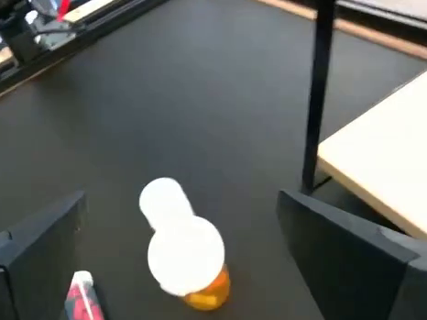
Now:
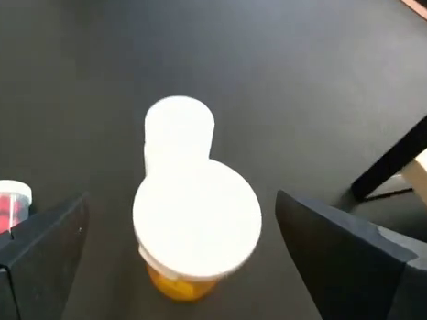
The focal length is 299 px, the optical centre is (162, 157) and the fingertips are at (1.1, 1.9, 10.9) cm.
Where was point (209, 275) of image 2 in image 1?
[206, 286]
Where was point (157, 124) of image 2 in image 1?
[149, 203]
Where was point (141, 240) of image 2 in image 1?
[159, 281]
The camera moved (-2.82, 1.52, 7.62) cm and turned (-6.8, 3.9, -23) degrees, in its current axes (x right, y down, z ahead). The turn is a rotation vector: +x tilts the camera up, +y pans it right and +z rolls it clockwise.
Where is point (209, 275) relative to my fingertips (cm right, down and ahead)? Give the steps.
Match in image 1: (206, 286)
Lens distortion: small
Without the rotation = (206, 286) rotated by (6.8, -3.9, 23) degrees = (140, 249)
Disparity in x = 140 - 209 = -69 px
Pixels from centre = 140 - 162 = -22 px
Depth = (focal length * move right - pixels from centre * move ahead) / disparity = (299 * (-2.82) - (-22) * 7.62) / (-69) = (-843.18 - (-167.64)) / (-69) = -675.54 / (-69) = 9.8 cm
Right of the camera = (x - centre x) * depth / focal length = (209 - 162) * 9.8 / 299 = 1.5 cm
Down from the camera = (y - centre y) * depth / focal length = (275 - 157) * 9.8 / 299 = 3.9 cm
From the fingertips = (right, down, depth) - fingertips = (1.5, 3.9, 9.8) - (1.1, 1.9, 10.9) = (0.4, 2.0, -1.1) cm
Between the fingers? maybe
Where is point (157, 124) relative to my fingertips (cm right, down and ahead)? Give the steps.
Match in image 1: (149, 203)
Lens distortion: small
Without the rotation = (149, 203) rotated by (6.8, -3.9, 23) degrees = (119, 156)
Disparity in x = 119 - 157 = -38 px
Pixels from centre = 119 - 162 = -43 px
Depth = (focal length * move right - pixels from centre * move ahead) / disparity = (299 * (-2.82) - (-43) * 7.62) / (-38) = (-843.18 - (-327.66)) / (-38) = -515.52 / (-38) = 13.6 cm
Right of the camera = (x - centre x) * depth / focal length = (157 - 162) * 13.6 / 299 = -0.2 cm
Down from the camera = (y - centre y) * depth / focal length = (124 - 157) * 13.6 / 299 = -1.5 cm
From the fingertips = (right, down, depth) - fingertips = (-0.2, -1.5, 13.6) - (1.1, 1.9, 10.9) = (-1.3, -3.4, 2.7) cm
Between the fingers? no
